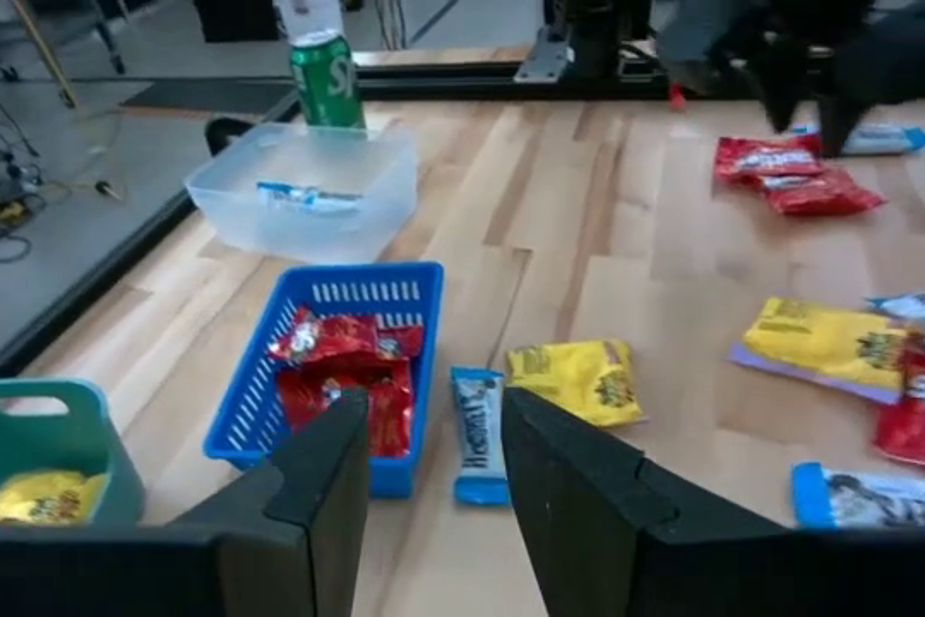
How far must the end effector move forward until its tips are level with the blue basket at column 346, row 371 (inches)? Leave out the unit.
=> 8.2
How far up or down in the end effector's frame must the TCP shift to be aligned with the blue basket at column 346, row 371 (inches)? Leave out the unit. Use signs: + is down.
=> 3.6
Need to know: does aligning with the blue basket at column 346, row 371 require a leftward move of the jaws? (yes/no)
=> yes
